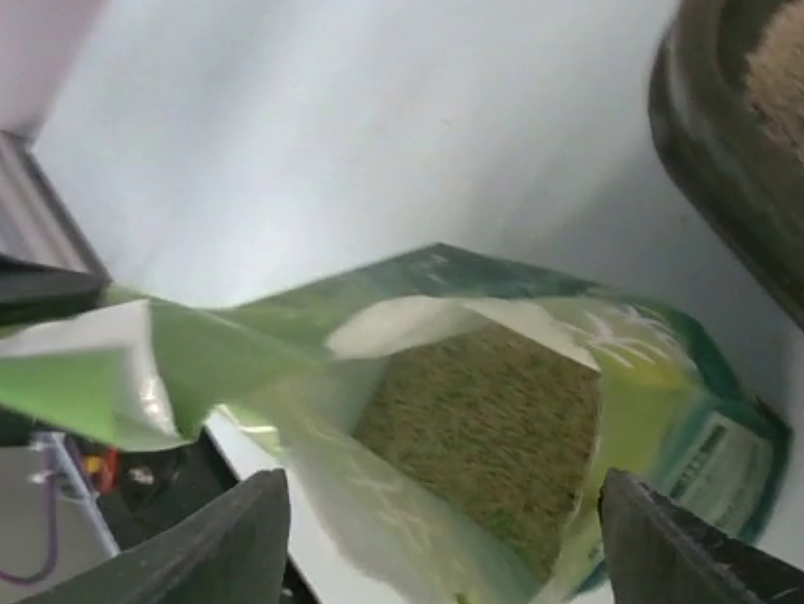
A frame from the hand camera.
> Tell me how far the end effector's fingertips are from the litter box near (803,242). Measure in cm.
Approximately 18.7 cm.
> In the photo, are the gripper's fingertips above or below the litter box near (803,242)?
Below.
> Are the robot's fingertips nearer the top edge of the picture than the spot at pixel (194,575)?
Yes.
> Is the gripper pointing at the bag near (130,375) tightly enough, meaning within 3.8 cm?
No.
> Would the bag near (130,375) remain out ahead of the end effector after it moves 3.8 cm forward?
No.
